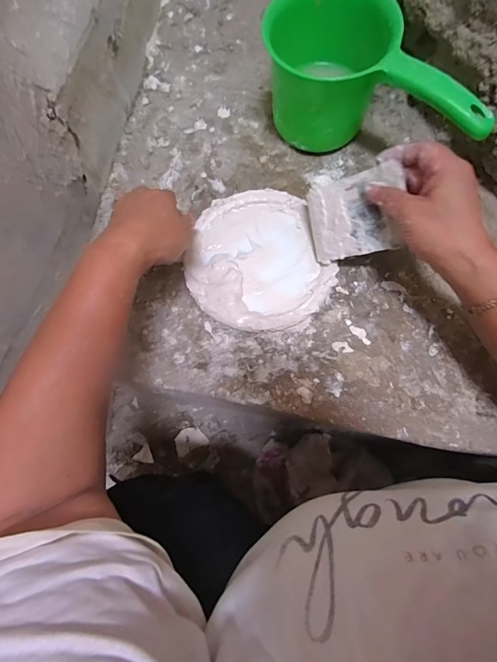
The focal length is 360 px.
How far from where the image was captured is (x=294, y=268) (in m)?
0.43

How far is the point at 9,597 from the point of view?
0.17 meters

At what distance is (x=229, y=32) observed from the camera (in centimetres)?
51.8

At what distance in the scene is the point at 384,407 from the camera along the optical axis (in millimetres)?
382

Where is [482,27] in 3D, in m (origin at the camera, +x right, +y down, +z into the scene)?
(0.216, -0.281, 0.336)

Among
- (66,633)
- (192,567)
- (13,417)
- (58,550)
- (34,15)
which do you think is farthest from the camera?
(192,567)

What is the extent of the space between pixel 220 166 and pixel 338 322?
0.25 metres

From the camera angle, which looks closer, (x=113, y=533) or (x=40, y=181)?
(x=113, y=533)

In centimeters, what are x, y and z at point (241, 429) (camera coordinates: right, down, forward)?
(-1.1, 16.4, 60.6)

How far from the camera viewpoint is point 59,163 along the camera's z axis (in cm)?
35.9

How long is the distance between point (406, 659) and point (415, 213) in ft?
0.95

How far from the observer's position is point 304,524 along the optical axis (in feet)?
0.83

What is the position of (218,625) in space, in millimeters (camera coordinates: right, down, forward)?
(-19, 183, 226)

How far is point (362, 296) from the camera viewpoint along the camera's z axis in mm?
416

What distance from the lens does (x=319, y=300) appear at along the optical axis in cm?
40.8

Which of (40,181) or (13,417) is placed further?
(40,181)

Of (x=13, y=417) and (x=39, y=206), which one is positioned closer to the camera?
(x=13, y=417)

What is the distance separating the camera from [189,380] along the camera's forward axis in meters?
0.40

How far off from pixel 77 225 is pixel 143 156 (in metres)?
0.14

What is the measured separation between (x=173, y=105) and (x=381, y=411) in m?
0.48

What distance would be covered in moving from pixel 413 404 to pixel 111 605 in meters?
0.32

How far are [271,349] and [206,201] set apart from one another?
20.8cm

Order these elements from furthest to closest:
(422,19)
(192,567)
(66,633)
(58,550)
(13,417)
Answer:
(192,567) > (422,19) > (13,417) > (58,550) > (66,633)
